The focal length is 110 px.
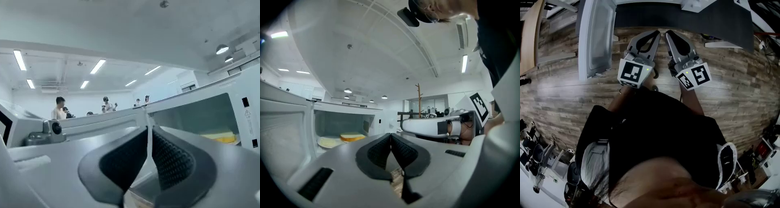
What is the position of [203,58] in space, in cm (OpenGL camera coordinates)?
(371.1, 215.8, -439.4)

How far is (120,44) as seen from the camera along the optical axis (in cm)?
209.3

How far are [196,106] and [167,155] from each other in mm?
508

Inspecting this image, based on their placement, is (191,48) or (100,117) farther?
(191,48)

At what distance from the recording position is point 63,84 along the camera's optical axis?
5198 millimetres

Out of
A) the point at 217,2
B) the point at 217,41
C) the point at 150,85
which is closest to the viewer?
the point at 217,2

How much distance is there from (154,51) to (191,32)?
191.9 centimetres

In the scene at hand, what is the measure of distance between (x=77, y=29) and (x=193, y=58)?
14.388ft

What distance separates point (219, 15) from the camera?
2.076 meters

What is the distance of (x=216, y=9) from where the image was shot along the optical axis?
1.869 m

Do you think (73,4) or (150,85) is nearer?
(73,4)

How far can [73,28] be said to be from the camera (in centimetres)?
157.3

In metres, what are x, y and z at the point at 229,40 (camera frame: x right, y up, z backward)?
(4.673, 2.741, -3.226)

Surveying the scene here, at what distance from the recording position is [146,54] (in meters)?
2.482

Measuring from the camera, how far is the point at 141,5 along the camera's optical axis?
205.9 cm

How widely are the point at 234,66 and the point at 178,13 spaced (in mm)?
4983

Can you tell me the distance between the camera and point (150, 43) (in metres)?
2.580

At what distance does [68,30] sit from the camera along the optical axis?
5.012 feet

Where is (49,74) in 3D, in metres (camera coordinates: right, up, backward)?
(-3.418, 1.012, -4.137)

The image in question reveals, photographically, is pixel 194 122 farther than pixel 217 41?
No

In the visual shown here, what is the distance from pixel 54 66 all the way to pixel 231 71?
348.03 inches

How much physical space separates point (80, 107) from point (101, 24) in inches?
186.74

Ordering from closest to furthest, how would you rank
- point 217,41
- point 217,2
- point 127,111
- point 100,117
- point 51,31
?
point 100,117, point 127,111, point 51,31, point 217,2, point 217,41
